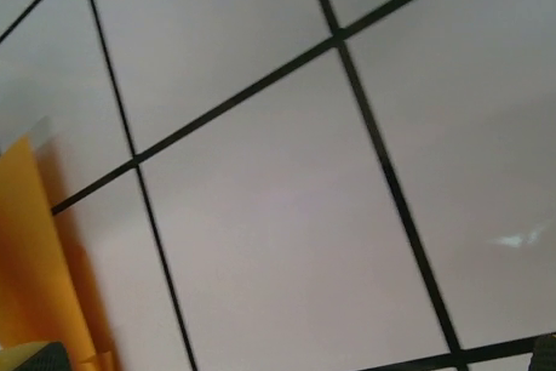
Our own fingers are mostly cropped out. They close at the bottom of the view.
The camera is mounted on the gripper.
Estimate how far from the lens the plane near [23, 256] is. Give it in mm. Depth: 234 millimetres.
For the next grasp on the plane near [23, 256], shift left or shift right? Left, no doubt.
